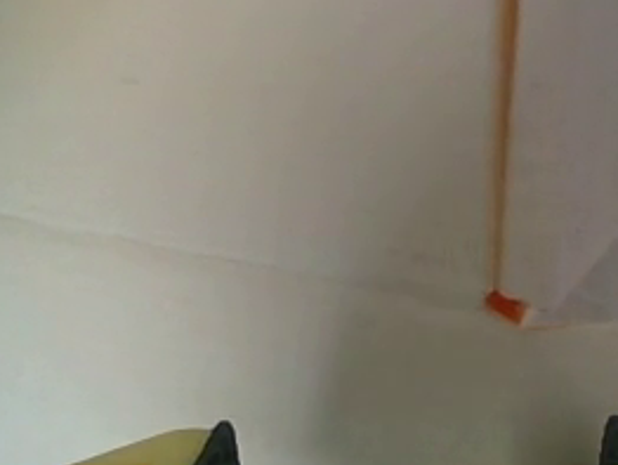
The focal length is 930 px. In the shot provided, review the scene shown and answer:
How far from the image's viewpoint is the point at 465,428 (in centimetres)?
10.6

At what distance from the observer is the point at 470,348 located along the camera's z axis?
0.104m

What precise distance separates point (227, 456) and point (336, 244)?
0.096 feet

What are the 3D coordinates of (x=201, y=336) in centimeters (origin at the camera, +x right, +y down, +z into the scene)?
(-1.4, 1.3, 12.4)

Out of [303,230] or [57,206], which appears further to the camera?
[57,206]

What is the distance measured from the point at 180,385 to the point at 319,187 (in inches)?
1.37

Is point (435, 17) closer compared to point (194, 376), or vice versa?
point (435, 17)

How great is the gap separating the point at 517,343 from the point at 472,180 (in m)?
0.018

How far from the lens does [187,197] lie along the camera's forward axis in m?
0.122

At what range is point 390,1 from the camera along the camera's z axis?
0.341 feet

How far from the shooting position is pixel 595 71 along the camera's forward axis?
0.100m

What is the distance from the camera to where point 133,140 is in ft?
0.415

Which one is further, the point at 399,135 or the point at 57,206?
the point at 57,206

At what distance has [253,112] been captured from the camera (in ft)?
0.378

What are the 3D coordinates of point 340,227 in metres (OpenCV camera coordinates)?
(0.004, -0.001, 0.110)

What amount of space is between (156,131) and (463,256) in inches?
1.79

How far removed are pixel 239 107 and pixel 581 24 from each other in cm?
4.3

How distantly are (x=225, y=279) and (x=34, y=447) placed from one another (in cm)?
4.7

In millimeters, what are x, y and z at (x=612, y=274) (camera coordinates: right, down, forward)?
(41, 6, 124)

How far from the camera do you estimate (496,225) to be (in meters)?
0.101

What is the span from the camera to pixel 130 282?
13.0 cm
